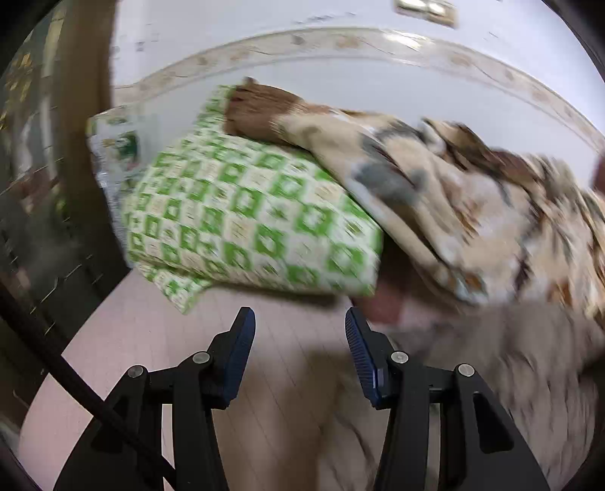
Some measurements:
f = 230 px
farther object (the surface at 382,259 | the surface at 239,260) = The surface at 382,259
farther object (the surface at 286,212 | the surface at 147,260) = The surface at 147,260
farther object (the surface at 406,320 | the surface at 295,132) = The surface at 406,320
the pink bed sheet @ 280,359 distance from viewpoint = 319 mm
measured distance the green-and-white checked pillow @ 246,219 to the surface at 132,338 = 312 mm
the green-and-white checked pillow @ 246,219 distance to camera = 293 mm
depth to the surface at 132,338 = 322 mm
